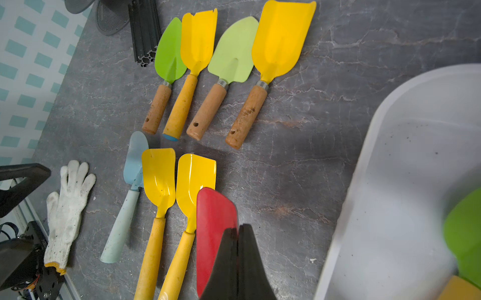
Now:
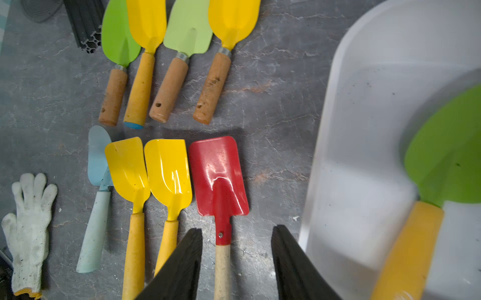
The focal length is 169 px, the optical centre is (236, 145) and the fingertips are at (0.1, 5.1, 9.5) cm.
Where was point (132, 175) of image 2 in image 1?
[161, 181]
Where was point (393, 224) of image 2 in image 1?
[423, 294]
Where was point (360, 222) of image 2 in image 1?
[385, 282]
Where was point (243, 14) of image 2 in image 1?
[285, 52]
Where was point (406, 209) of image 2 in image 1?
[441, 281]
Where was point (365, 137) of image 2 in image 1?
[400, 192]
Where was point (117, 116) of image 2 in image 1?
[157, 126]
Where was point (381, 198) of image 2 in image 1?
[412, 263]
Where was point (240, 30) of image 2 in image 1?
[280, 66]
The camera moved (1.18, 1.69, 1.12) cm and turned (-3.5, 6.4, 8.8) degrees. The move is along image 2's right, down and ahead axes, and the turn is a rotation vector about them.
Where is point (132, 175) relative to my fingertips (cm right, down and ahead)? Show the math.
In image 1: (161, 181)
Lens distortion: small
Corrected for the turn = (161, 181) rotated by (3.5, -6.4, -8.8) degrees = (144, 185)
Shift in x = 144 - 132 = 12 px
Pixels from centre = 144 - 236 = -92 px
Depth = (focal length * move right - pixels from centre * move ahead) / shift = (169 * 1.18 - (-92) * 1.12) / 12 = (199.42 - (-103.04)) / 12 = 302.46 / 12 = 25.2 cm
Right of the camera: about -15.5 cm
Down from the camera: about 4.1 cm
From the fingertips = (right, down, depth) - fingertips = (-15.5, 4.1, 25.2) - (0.1, 5.1, 9.5) = (-15.6, -1.0, 15.7) cm
Would the fingertips close on that exact spot? no
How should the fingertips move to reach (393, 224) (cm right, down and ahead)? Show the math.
In image 1: (423, 294)
Lens distortion: small, but non-square pixels can throw off triangulation
Estimated depth: about 15.6 cm
Right of the camera: about 14.6 cm
Down from the camera: about 6.8 cm
From the fingertips = (right, down, depth) - fingertips = (14.6, 6.8, 15.6) - (0.1, 5.1, 9.5) = (14.5, 1.7, 6.1) cm
Would the fingertips close on that exact spot? no
